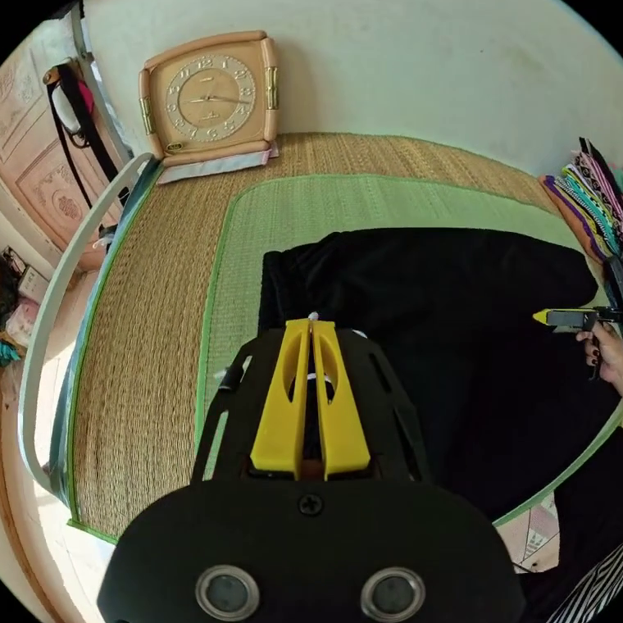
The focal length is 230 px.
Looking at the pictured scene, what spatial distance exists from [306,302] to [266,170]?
0.421 meters

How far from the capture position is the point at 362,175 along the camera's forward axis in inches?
20.38

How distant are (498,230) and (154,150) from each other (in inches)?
38.00

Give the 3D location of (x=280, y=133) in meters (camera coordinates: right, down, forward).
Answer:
(-0.101, -0.592, 0.637)

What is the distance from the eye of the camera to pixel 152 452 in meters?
0.244

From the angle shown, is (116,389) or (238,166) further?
(238,166)

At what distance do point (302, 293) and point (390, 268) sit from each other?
0.507ft

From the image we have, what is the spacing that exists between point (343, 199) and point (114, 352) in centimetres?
54.4

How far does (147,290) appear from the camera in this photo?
373 mm

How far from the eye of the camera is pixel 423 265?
37.8 centimetres

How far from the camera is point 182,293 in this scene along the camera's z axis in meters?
0.369

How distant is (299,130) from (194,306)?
670mm

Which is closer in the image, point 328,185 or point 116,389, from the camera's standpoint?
point 116,389

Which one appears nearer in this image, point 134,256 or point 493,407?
point 493,407

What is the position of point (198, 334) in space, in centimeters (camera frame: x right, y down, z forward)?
(-17.5, 3.4, 33.3)

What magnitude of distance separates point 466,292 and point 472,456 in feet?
0.881

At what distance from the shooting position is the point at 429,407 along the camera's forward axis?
0.261 metres

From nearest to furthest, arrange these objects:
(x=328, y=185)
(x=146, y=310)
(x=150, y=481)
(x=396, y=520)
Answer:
1. (x=396, y=520)
2. (x=150, y=481)
3. (x=146, y=310)
4. (x=328, y=185)

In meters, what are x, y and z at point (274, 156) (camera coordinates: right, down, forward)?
(-0.103, -0.435, 0.564)

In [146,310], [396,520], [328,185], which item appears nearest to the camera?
[396,520]

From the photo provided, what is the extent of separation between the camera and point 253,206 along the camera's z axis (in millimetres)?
465

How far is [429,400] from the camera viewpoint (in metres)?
0.266

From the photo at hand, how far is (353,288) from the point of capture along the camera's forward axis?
1.150 feet
